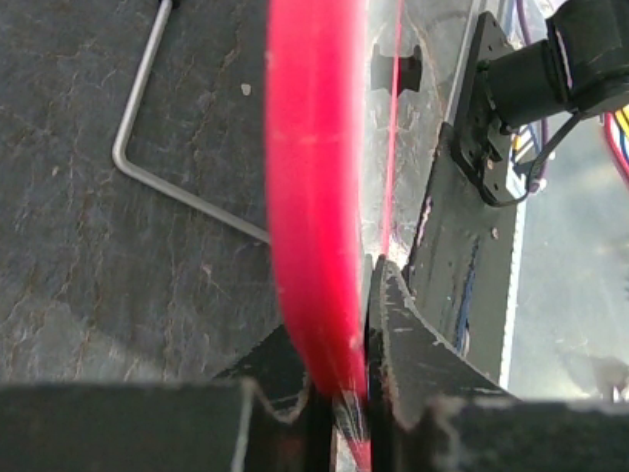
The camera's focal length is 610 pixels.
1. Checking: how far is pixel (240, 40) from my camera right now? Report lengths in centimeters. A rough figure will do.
31 cm
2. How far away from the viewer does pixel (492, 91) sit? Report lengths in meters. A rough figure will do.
0.49 m
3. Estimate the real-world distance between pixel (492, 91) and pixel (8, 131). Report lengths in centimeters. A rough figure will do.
38 cm
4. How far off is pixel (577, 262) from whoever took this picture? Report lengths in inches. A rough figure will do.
24 in
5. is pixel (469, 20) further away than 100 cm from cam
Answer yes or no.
no
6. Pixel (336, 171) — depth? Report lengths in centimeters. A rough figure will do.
6 cm
